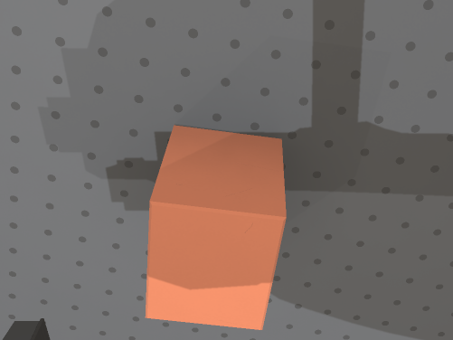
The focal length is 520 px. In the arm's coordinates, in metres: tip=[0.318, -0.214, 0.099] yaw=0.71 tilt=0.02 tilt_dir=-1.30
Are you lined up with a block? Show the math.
Block: at (215, 228)
Going straight down, the gripper lands at: (259, 232)
Error right in the image: about -0.014 m
Error up in the image: about 0.001 m
Image right, in the arm's axes = (cos(yaw), sin(yaw)) = (cos(0.71), sin(0.71)) = (0.758, 0.652)
Image up, in the arm's axes = (-sin(yaw), cos(yaw)) = (-0.652, 0.758)
Move = error right * image right + error up * image up = -0.014 * (0.758, 0.652) + 0.001 * (-0.652, 0.758) = (-0.011, -0.008) m
Goal = tip + move = (0.318, -0.214) + (-0.011, -0.008) = (0.307, -0.222) m
Distance to move = sqrt((-0.011)^2 + (-0.008)^2) = 0.014 m
Lined up (within 0.02 m)? 0.014 < 0.02, so yes
